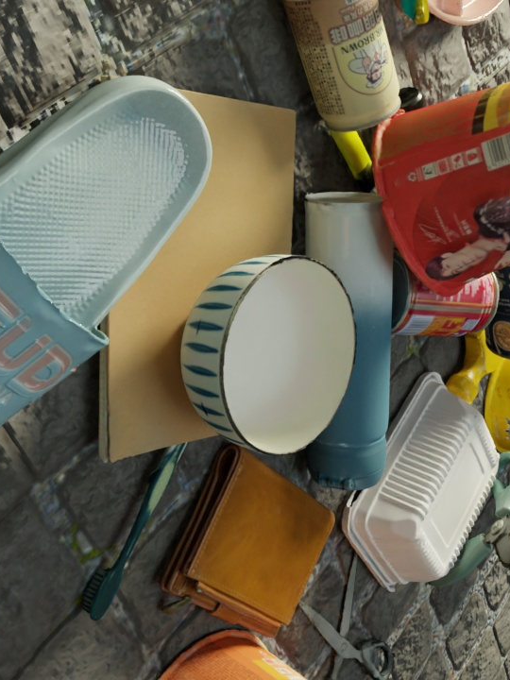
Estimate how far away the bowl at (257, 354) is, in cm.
51.5
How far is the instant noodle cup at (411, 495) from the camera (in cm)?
77.0
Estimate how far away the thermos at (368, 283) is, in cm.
63.0
